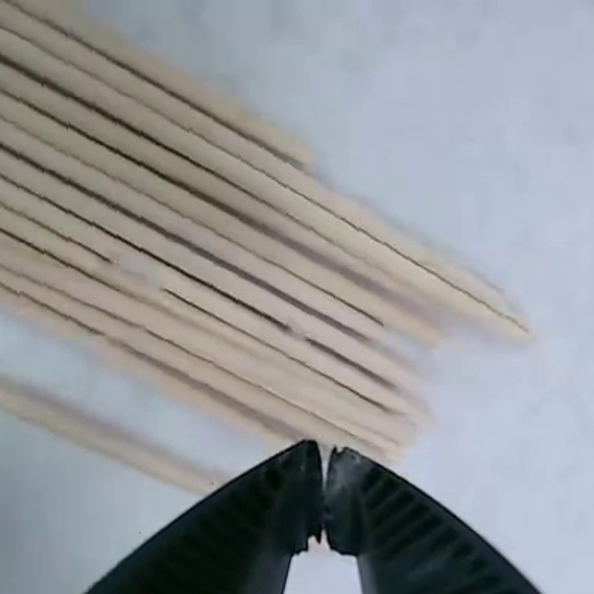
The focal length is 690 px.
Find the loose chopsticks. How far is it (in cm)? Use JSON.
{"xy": [155, 256], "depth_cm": 17.9}
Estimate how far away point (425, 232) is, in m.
0.187
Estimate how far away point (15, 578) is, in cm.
19.9
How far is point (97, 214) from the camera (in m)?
0.174
